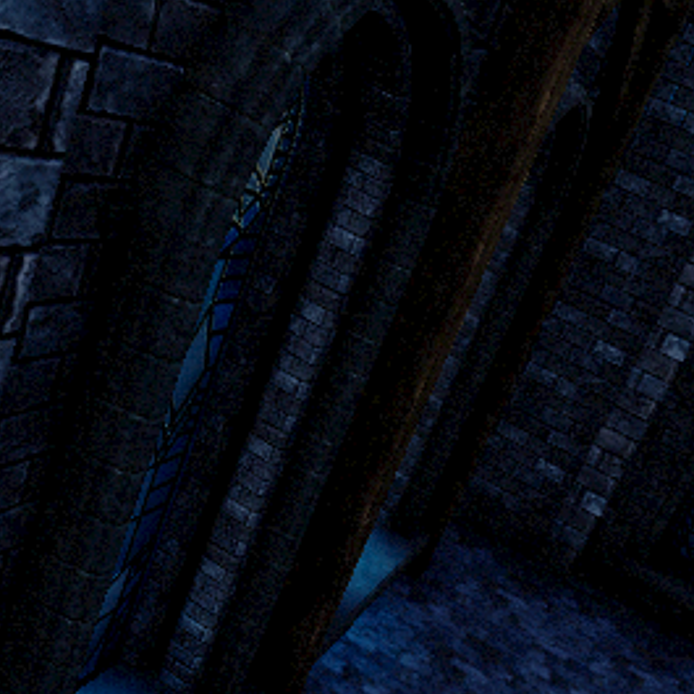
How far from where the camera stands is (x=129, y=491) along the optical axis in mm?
2734

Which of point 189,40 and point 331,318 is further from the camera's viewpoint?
point 331,318

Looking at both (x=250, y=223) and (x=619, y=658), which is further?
(x=619, y=658)

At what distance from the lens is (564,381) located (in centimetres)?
897

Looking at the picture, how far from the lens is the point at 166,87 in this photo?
8.00 feet

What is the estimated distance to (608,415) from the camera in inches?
344

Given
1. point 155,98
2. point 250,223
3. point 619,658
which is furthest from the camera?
point 619,658

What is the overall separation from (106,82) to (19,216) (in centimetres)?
42

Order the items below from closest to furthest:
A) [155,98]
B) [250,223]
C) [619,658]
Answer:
[155,98] → [250,223] → [619,658]

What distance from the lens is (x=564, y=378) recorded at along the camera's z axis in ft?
29.4

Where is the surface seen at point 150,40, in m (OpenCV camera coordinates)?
(-0.50, -0.80, 2.30)

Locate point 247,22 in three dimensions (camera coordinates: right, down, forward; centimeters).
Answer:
(-27, -92, 246)

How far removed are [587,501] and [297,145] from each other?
20.7 ft

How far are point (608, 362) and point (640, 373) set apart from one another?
1.17 feet

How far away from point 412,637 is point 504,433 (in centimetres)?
284

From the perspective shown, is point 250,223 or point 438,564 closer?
point 250,223

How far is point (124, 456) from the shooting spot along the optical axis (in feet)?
8.81

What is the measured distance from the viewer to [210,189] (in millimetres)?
2429

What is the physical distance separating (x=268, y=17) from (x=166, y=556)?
10.5ft

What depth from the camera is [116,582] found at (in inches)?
178

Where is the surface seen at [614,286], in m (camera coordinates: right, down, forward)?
(2.85, -0.62, 8.60)

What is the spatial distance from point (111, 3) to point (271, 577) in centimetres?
329

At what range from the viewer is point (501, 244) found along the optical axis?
6742 millimetres
